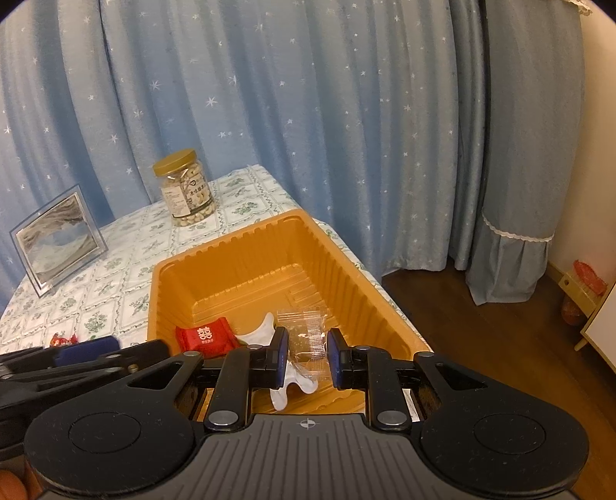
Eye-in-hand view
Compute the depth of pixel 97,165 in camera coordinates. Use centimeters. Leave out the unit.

59.5

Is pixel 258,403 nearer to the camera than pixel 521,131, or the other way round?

pixel 258,403

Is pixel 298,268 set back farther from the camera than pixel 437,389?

Yep

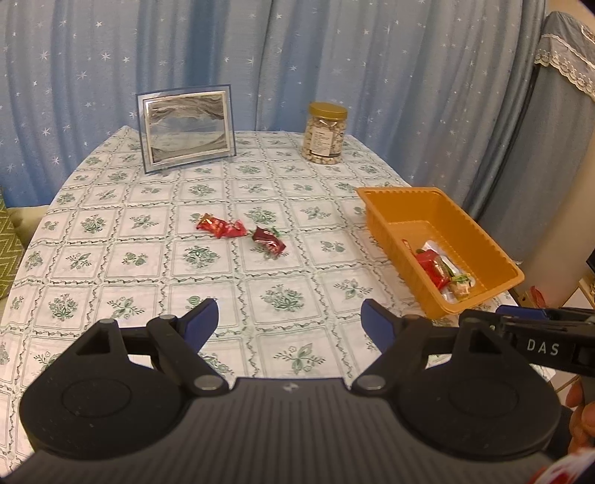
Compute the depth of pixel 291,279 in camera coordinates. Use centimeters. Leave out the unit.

37.4

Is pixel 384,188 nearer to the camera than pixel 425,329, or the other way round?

pixel 425,329

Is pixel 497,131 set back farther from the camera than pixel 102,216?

Yep

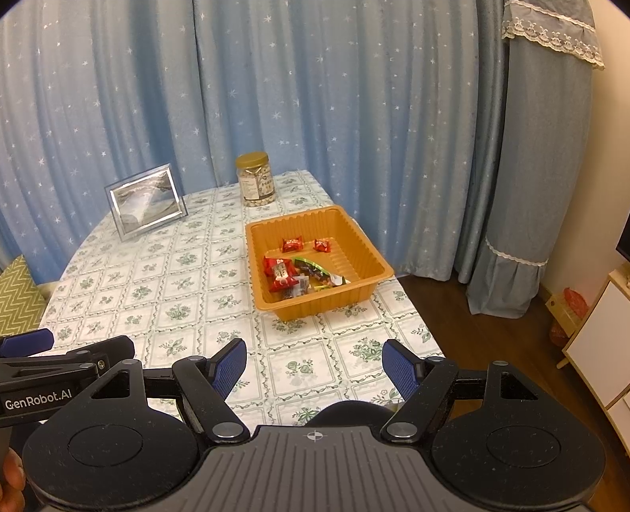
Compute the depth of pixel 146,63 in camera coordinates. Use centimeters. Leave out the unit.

75.1

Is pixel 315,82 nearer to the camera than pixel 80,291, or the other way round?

pixel 80,291

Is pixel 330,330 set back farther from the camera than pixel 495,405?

Yep

